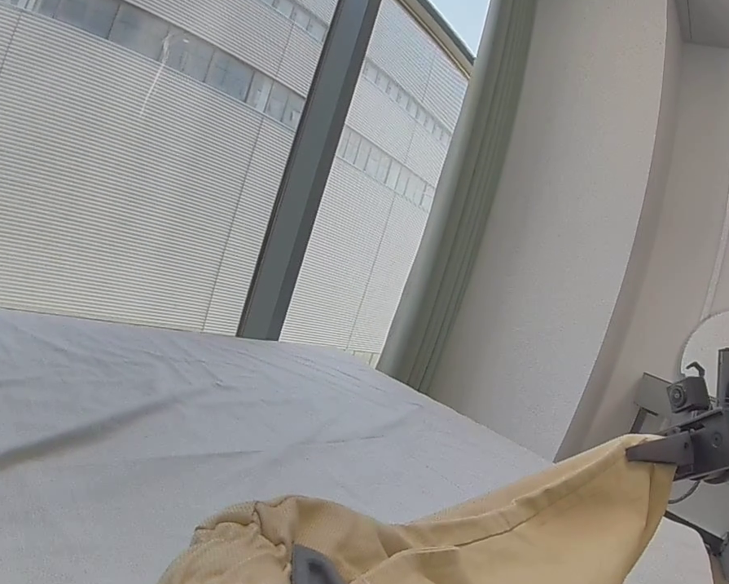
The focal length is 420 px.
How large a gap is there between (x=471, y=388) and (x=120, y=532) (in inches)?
79.79

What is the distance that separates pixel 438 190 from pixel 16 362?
1.855m

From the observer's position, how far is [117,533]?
32.3 centimetres

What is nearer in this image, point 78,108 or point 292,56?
point 78,108

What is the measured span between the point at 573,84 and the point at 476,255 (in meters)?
1.089

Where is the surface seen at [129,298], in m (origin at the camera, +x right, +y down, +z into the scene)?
(-0.733, 0.009, 1.192)

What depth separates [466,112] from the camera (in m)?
2.031

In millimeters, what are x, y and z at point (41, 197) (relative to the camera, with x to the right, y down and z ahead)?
(-851, -279, 916)

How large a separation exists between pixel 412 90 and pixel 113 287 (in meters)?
1.544

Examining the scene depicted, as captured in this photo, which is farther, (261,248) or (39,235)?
(261,248)

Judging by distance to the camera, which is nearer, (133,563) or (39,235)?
(133,563)

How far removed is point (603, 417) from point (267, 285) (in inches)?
82.73

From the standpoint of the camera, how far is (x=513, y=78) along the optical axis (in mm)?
2220

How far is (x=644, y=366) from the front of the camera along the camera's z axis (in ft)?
7.506

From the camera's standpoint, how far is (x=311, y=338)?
172.7 cm

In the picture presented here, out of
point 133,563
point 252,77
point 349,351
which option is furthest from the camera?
point 349,351

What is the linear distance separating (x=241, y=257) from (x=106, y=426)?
1059 millimetres

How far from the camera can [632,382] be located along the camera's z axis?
2303 mm

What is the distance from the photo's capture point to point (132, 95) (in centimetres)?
105.6

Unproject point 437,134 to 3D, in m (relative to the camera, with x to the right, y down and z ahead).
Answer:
(0.381, -0.783, 2.090)

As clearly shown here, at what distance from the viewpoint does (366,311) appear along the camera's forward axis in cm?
196.5

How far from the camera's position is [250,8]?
4.199ft

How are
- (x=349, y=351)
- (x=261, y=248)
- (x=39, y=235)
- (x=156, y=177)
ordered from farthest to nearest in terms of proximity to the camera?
(x=349, y=351) > (x=261, y=248) > (x=156, y=177) > (x=39, y=235)
